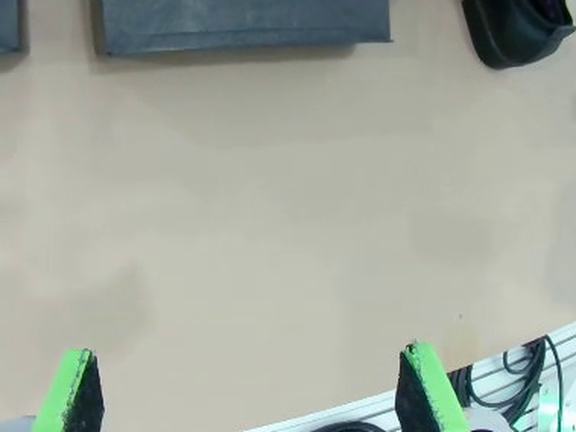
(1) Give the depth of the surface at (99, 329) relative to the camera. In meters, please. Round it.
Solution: 0.39 meters
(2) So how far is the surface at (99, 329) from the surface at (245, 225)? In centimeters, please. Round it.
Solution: 14 centimeters
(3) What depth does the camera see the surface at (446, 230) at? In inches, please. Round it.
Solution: 19 inches
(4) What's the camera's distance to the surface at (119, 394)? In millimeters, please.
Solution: 397 millimeters
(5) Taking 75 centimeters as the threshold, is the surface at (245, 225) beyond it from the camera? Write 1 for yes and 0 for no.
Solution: 0
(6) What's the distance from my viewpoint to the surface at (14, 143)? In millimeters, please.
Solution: 368 millimeters
